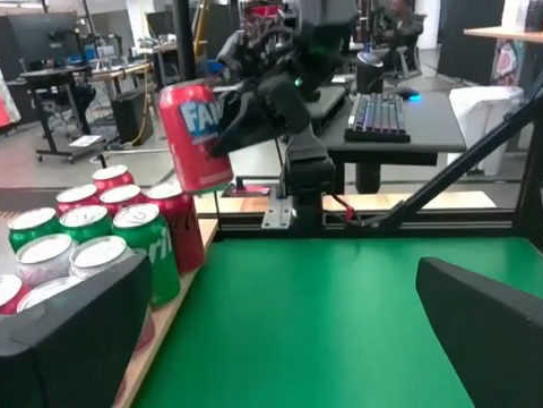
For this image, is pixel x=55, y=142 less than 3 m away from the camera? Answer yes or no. No
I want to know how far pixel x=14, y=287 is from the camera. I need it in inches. I'd say 12.2 in.
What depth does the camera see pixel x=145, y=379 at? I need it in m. 0.413 m or so.
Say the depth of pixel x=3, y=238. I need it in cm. About 247.1 cm from the camera.
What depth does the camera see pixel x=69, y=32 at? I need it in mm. Pixel x=69, y=32 sits about 3530 mm away.
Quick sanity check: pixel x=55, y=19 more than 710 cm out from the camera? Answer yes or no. No
